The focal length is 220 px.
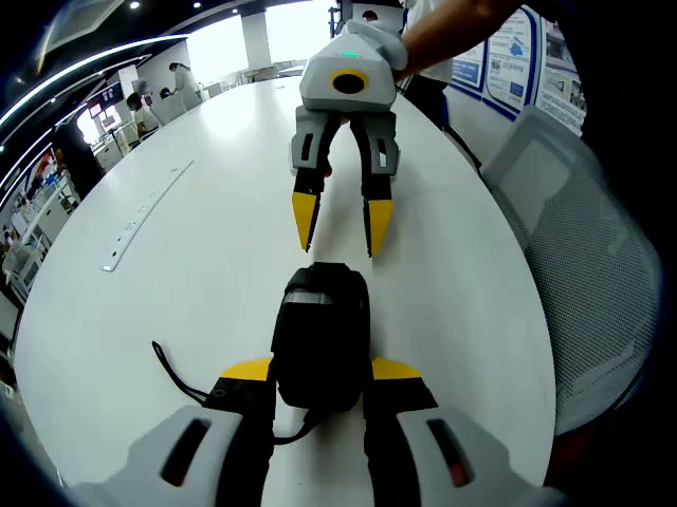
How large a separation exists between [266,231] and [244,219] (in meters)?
0.040

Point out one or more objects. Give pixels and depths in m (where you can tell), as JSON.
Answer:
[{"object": "power strip", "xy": [143, 212], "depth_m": 0.287}, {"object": "tape measure", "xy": [322, 332], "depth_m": 0.088}, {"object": "mesh chair", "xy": [571, 263]}]

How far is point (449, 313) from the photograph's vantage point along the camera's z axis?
0.174m

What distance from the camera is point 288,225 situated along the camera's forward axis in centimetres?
24.3

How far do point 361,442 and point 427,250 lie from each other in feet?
0.617

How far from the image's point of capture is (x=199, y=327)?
0.169 metres

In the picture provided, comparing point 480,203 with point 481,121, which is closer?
point 480,203

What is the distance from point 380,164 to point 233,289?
17.4 cm

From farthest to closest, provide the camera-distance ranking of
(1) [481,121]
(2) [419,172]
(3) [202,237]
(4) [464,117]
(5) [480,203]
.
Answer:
(4) [464,117]
(1) [481,121]
(2) [419,172]
(5) [480,203]
(3) [202,237]

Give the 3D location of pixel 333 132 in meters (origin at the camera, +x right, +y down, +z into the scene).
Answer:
(0.003, -0.114, 0.183)

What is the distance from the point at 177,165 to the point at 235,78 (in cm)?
559.9

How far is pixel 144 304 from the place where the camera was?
0.592 ft

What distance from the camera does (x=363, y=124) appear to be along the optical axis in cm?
17.2

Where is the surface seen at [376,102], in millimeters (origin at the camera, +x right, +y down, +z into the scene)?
(37, -122, 144)

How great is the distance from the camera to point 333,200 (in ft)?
0.883

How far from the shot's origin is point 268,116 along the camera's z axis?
534 mm

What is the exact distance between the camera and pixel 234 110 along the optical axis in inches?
25.97
